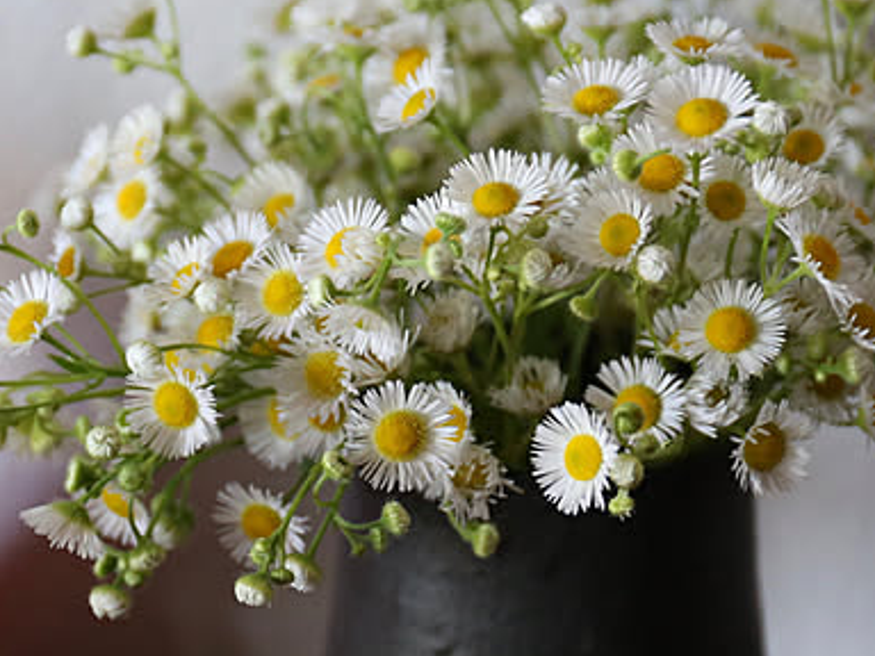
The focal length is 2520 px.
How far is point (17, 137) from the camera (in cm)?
55.5
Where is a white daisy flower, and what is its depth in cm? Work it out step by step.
Position in the image: (402, 438)
Opposite edges: (361, 395), (443, 481)
Apparent span = sqrt((443 - 361)**2 + (481 - 395)**2) = 119 px
Real span ~ 2.0 cm
Depth = focal length * real span / apparent span = 2520 * 2.0 / 119 = 42.4 cm
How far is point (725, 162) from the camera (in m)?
0.417
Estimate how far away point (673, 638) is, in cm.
45.0
